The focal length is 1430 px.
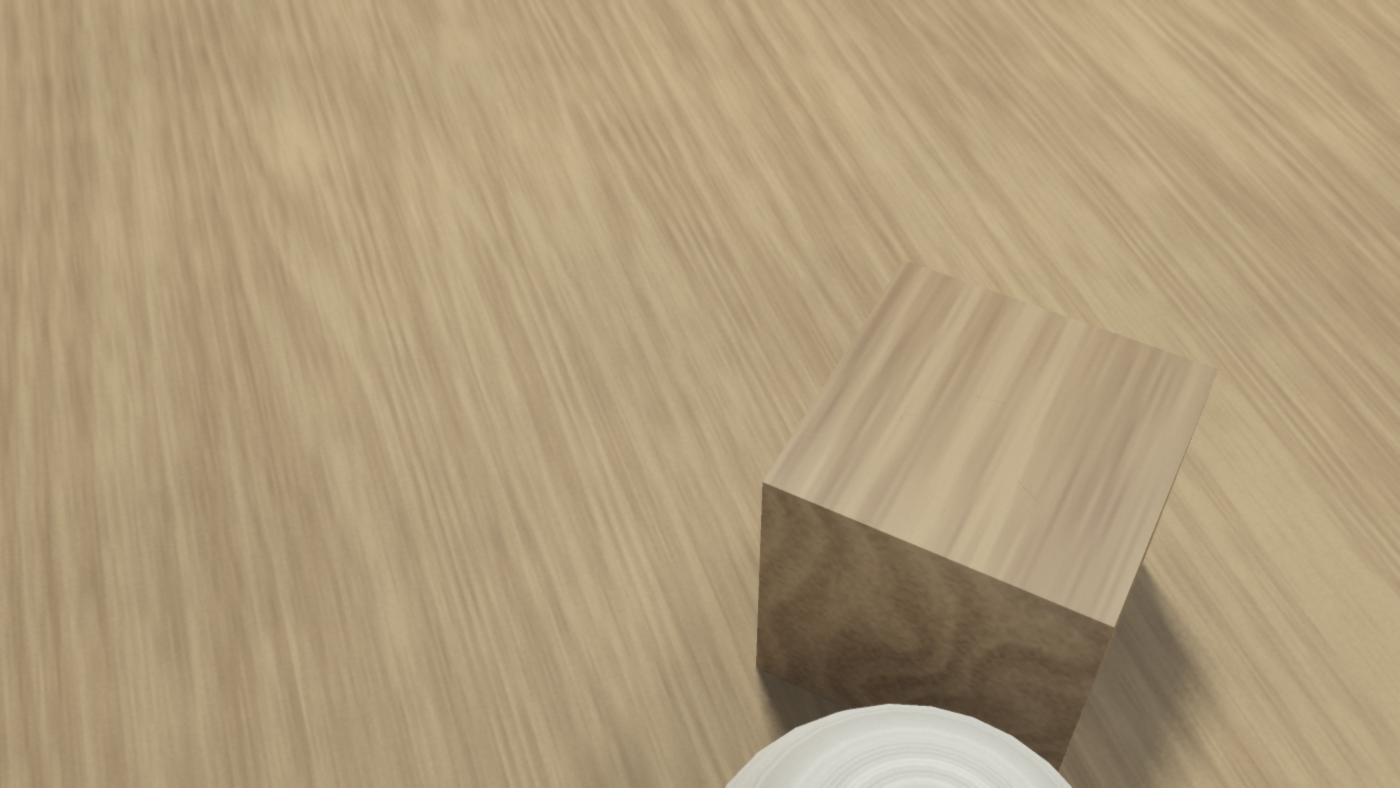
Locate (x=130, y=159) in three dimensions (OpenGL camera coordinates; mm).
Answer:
(-129, 53, -323)

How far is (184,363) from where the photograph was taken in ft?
0.92

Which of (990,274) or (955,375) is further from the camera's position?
(990,274)

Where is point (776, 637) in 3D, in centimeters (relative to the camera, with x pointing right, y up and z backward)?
(1.2, -3.8, -22.5)

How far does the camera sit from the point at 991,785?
163 millimetres

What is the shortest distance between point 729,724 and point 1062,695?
56 millimetres

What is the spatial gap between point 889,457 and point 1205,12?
0.696 feet

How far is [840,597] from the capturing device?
20.8 cm

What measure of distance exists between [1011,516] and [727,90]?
0.567 feet

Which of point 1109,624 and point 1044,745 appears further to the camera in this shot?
point 1044,745

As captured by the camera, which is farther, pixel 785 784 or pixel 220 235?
pixel 220 235

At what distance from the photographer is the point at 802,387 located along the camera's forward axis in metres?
0.28

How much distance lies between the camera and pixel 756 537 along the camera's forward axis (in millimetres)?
253

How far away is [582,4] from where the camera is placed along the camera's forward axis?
14.23 inches

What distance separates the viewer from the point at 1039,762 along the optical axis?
0.569 ft

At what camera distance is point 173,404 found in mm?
275

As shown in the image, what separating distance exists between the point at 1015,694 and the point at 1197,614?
0.06m
